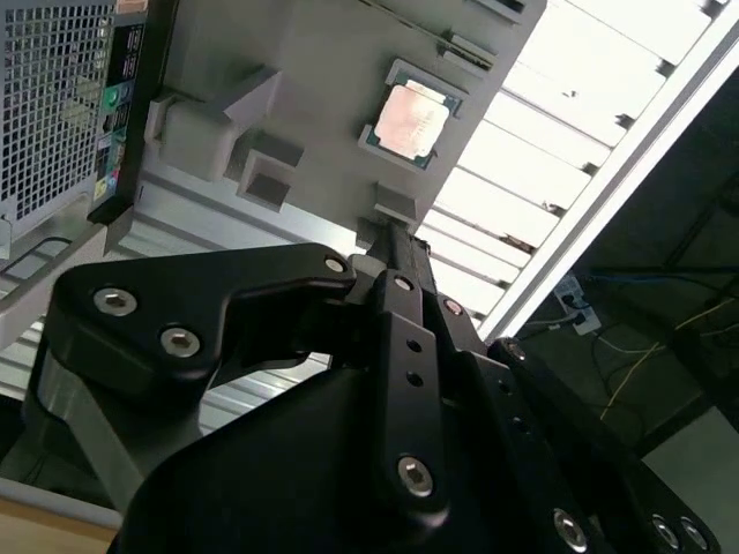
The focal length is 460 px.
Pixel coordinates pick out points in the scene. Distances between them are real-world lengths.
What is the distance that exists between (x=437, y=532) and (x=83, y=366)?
5.7 cm

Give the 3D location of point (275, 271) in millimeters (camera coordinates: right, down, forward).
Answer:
(-20, -1, 99)

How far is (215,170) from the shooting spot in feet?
0.697

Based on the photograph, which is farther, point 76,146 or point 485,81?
point 485,81

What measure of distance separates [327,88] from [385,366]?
282mm

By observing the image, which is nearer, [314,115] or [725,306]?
[314,115]

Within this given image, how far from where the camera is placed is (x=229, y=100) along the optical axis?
9.07 inches

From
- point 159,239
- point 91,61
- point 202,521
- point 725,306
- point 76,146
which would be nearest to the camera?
point 202,521

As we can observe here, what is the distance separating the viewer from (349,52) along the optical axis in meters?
0.307

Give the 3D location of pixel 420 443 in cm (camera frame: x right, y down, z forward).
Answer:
(0.8, 2.5, 6.8)

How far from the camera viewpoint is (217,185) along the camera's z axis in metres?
0.367

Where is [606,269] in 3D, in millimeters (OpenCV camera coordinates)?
(671, -14, 1274)

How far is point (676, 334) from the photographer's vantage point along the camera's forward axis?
1.393 metres

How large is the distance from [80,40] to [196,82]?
0.092 metres

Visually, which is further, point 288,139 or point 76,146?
point 288,139

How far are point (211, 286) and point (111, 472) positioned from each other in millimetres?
34

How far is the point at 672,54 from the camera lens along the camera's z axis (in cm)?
30.6

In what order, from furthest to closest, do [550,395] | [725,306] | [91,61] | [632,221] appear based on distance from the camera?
[725,306]
[632,221]
[91,61]
[550,395]

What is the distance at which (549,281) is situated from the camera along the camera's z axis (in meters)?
0.402

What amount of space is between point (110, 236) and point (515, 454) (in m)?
0.349

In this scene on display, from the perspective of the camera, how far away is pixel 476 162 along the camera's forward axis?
1.145ft

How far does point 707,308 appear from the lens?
134.9 cm

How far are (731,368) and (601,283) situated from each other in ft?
2.036
